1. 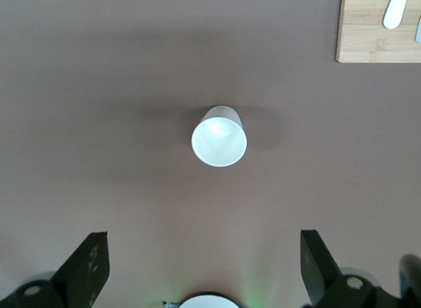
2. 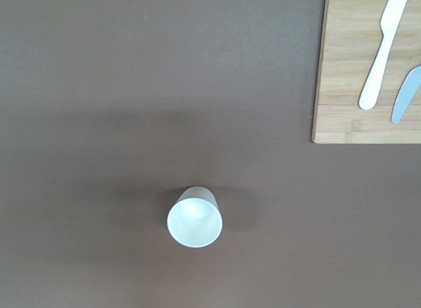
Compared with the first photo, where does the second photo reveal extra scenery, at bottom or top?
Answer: top
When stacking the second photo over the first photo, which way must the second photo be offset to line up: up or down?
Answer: up
